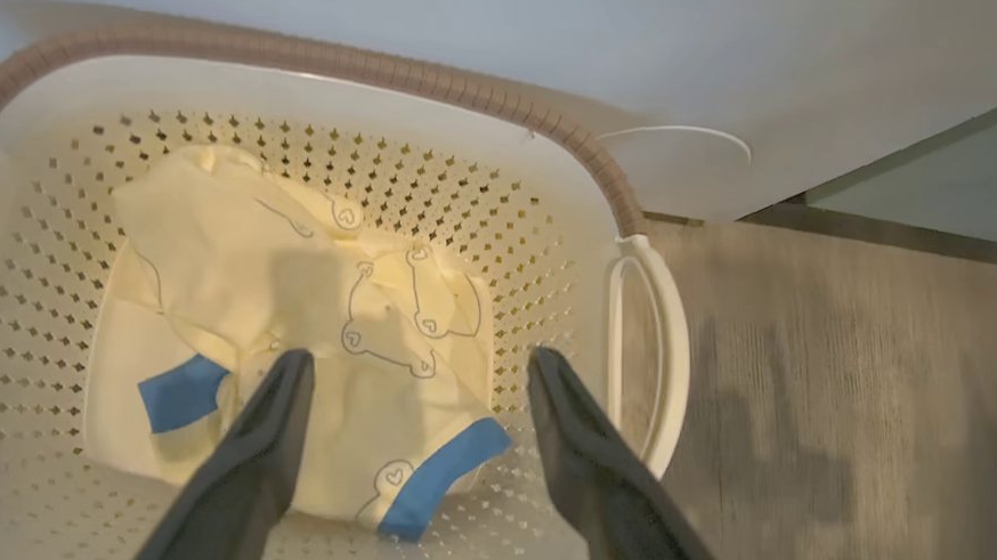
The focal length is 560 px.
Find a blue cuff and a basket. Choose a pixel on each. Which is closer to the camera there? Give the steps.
Blue cuff: pixel (438, 478), depth ≈ 30.1 cm
Basket: pixel (290, 55), depth ≈ 23.9 cm
Compare the depths: 23.9 < 30.1
Closer to the camera: basket
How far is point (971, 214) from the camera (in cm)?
35.3
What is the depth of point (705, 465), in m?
0.399
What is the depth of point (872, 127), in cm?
26.0
